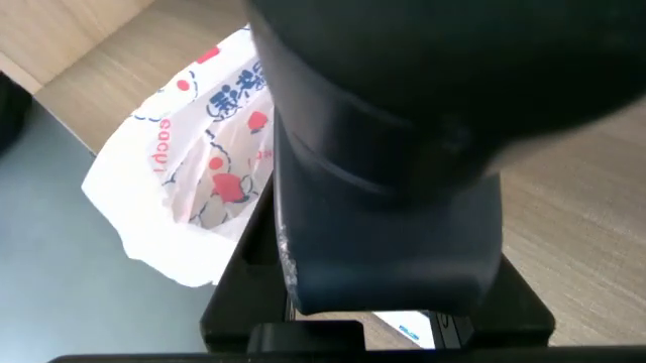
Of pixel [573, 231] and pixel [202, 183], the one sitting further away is pixel [202, 183].
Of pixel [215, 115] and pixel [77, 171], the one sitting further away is pixel [77, 171].
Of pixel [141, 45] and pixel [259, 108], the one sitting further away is pixel [141, 45].
